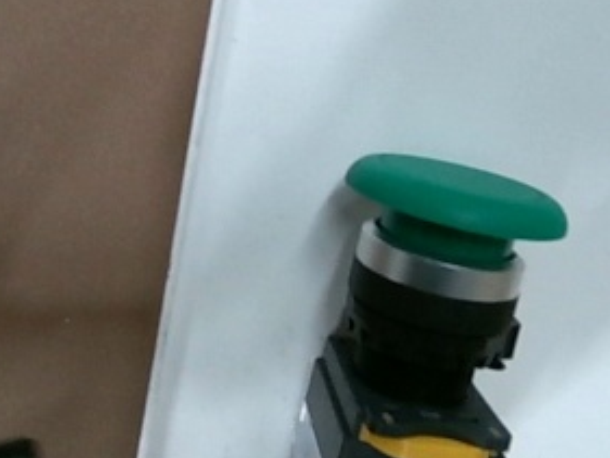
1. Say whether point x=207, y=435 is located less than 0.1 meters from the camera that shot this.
no
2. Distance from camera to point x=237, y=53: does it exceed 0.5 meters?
no
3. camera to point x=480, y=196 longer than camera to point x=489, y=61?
no
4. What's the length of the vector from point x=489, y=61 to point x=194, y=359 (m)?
0.123
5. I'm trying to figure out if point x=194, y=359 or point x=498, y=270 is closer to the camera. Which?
point x=498, y=270
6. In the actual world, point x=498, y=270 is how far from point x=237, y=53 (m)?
0.094
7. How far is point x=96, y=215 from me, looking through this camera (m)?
0.248
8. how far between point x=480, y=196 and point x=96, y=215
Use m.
0.114
